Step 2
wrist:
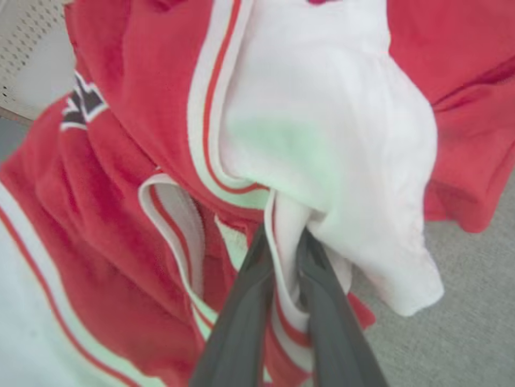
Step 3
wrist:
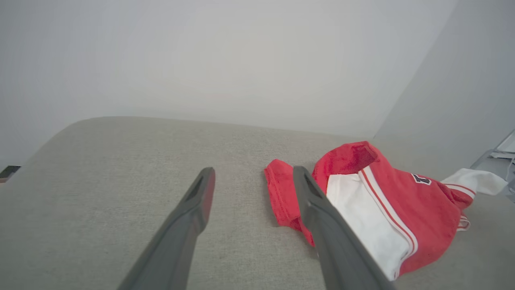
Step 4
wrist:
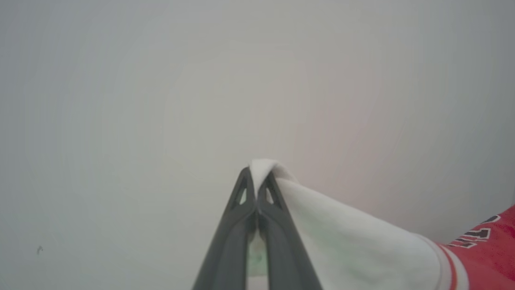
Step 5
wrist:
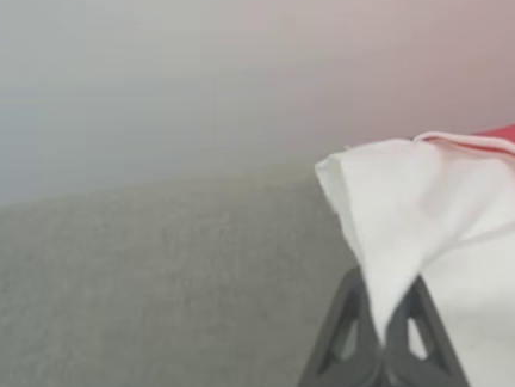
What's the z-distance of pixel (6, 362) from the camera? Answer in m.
0.245 metres
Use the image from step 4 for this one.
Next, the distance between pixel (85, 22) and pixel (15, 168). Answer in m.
0.188 metres
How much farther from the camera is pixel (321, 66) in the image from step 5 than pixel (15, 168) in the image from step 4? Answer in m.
0.189 metres
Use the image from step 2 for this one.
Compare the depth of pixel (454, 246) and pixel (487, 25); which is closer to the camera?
pixel (487, 25)
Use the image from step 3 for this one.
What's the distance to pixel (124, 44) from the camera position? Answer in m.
0.475 metres
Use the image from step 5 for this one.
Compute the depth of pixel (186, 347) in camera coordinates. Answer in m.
0.233 metres
